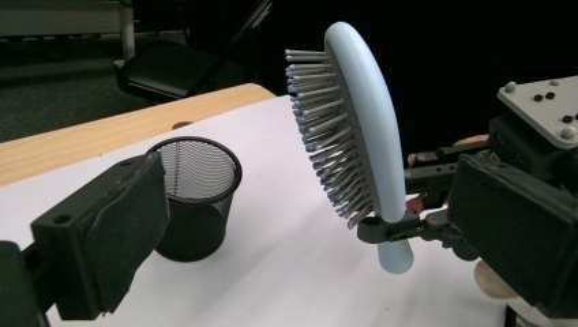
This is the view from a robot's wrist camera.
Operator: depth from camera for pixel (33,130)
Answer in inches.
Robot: 47.8
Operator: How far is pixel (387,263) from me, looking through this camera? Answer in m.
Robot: 0.252
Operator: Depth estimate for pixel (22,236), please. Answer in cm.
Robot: 28.0
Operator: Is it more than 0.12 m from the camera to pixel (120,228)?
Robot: No
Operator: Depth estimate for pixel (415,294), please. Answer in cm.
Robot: 35.3
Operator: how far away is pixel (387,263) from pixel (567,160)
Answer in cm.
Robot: 14.3
